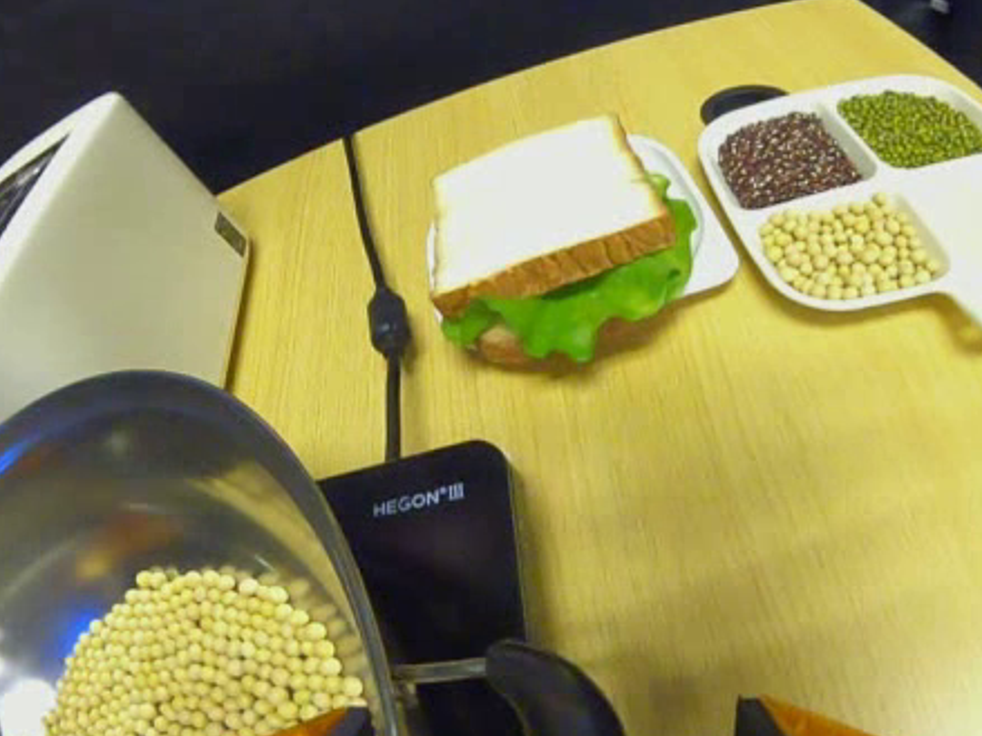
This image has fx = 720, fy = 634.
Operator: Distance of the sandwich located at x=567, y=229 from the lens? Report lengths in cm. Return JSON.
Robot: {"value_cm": 28.5}
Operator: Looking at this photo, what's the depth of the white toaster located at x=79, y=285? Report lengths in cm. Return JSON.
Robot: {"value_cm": 27.7}
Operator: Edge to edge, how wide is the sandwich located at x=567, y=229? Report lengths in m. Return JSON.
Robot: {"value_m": 0.110}
